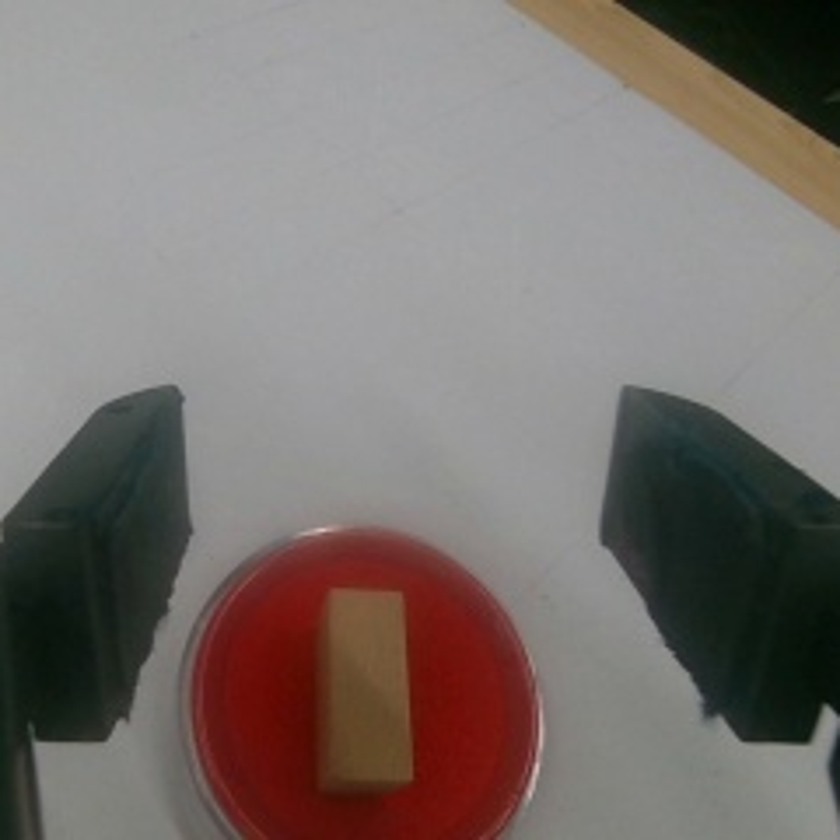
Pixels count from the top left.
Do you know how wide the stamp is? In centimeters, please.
About 1.6 cm across.
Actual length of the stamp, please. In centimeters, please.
Around 3.6 cm, longest side.
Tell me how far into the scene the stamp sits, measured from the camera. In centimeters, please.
It's 13.9 cm away.
